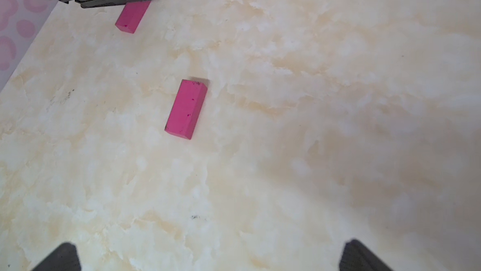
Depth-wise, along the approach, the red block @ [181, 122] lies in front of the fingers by 19.8 centimetres.
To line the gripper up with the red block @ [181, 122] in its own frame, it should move 2.7 centimetres to the left and 6.6 centimetres down.
